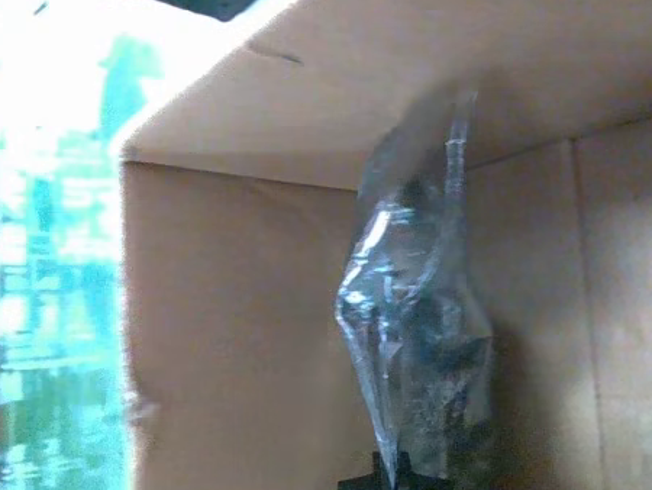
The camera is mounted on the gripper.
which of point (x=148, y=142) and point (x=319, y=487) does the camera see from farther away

point (x=319, y=487)

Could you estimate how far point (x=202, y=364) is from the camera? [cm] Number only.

25.0

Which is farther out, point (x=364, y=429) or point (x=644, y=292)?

point (x=364, y=429)

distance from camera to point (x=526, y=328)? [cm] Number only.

25.9

